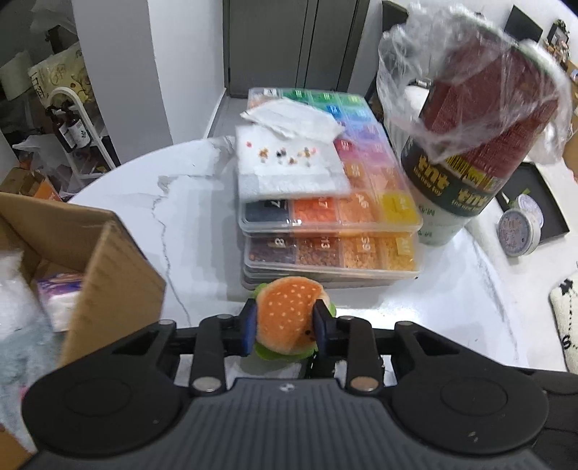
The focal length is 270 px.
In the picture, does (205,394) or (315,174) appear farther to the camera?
(315,174)

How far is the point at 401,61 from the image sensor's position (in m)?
0.141

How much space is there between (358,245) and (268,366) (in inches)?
4.13

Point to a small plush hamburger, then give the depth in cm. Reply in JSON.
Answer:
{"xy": [289, 315], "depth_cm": 13.9}

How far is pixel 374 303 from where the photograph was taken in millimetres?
207

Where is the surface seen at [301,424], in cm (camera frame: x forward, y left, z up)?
(4.7, -0.3, -3.8)

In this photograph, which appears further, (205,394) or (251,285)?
(251,285)

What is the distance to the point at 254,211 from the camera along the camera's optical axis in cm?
17.0

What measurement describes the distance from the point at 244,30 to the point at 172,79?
857 millimetres

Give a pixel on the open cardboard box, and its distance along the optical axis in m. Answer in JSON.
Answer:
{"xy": [108, 260], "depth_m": 0.104}

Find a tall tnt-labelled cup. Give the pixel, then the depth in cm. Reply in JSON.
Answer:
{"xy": [470, 174], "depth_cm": 16.1}

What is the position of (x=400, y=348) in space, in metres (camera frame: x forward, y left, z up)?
(0.083, -0.040, -0.037)

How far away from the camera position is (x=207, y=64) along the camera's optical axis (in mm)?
1070

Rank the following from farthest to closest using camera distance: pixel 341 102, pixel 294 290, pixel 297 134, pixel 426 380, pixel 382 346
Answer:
pixel 341 102 → pixel 297 134 → pixel 294 290 → pixel 382 346 → pixel 426 380

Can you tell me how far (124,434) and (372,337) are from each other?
80 mm

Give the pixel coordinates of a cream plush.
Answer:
(565,325)

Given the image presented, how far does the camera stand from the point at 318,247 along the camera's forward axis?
179 millimetres

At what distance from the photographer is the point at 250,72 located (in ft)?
4.760

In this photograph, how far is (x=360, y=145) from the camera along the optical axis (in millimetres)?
216

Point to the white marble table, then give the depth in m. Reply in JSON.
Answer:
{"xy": [188, 224], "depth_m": 0.229}

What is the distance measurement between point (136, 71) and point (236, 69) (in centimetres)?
105.4

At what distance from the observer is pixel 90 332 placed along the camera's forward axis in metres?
0.089
